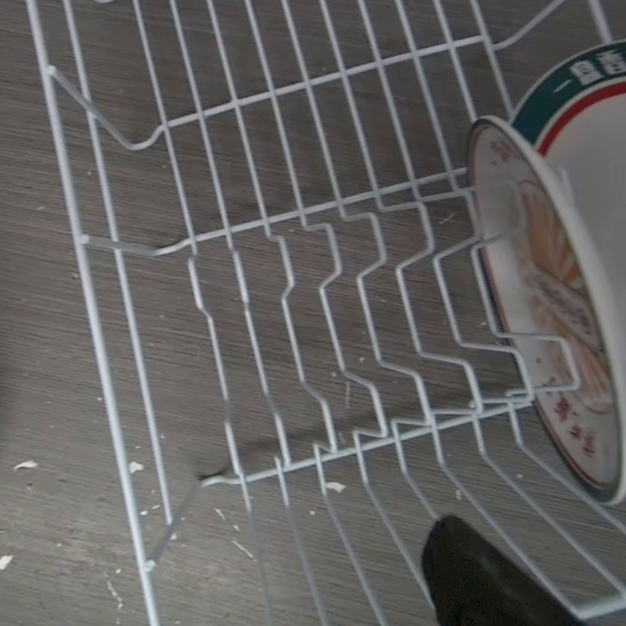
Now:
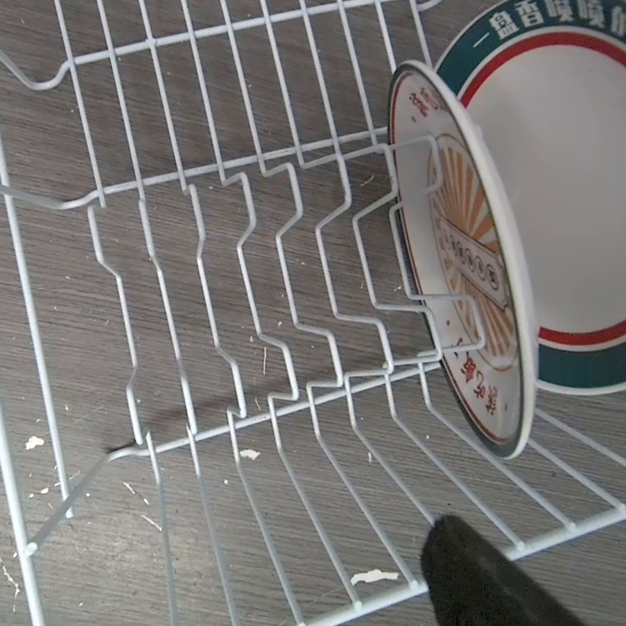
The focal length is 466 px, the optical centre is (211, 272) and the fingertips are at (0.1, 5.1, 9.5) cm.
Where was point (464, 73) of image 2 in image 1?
[545, 117]
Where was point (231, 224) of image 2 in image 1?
[312, 265]
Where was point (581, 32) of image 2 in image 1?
out of view
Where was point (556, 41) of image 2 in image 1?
out of view
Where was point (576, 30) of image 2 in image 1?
out of view
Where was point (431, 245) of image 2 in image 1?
[517, 283]
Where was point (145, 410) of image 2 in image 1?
[236, 440]
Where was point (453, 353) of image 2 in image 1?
[545, 393]
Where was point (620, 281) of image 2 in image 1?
out of view
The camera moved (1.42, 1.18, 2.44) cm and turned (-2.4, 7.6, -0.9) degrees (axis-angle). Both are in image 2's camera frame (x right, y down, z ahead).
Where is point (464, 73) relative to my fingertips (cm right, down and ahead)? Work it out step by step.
In image 1: (545, 117)
Lens distortion: small
Corrected for the turn = (545, 117) rotated by (2.4, -7.6, 0.9) degrees = (465, 113)
Shift in y = 113 - 73 = 40 px
Pixels from centre = 113 - 272 = -159 px
Depth = (focal length * move down - pixels from centre * move ahead) / shift = (466 * 1.18 - (-159) * 2.44) / 40 = (549.88 - (-387.96)) / 40 = 937.84 / 40 = 23.4 cm
Right of the camera: about 12.7 cm
Down from the camera: about -9.3 cm
Offset = (right, down, depth) - fingertips = (12.7, -9.3, 23.4) - (0.1, 5.1, 9.5) = (12.6, -14.4, 13.9) cm
Between the fingers? no
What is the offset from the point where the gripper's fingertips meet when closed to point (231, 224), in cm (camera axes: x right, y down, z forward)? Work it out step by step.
In image 1: (312, 265)
Lens distortion: small, but non-square pixels can throw off triangulation
Depth by eye: about 31.0 cm
Right of the camera: about 1.3 cm
Down from the camera: about -3.0 cm
Offset = (right, down, depth) - fingertips = (1.3, -3.0, 31.0) - (0.1, 5.1, 9.5) = (1.2, -8.1, 21.5) cm
Between the fingers? no
